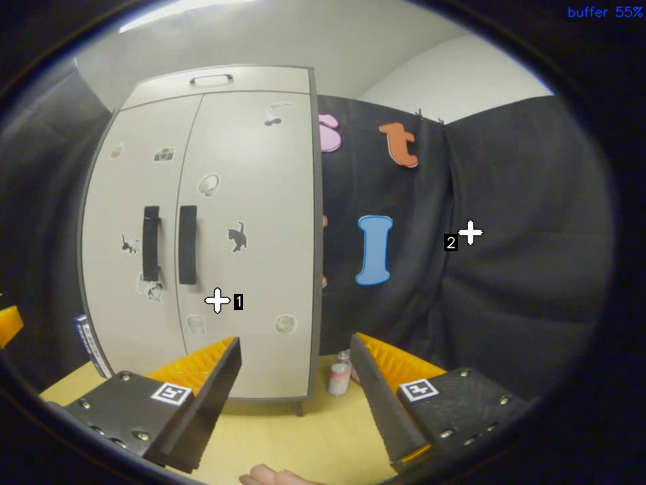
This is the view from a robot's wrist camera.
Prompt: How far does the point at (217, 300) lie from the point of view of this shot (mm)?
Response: Approximately 352 mm.

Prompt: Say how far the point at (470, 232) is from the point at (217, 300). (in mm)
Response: Approximately 972 mm.

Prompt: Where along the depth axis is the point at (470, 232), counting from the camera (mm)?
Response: Approximately 788 mm.

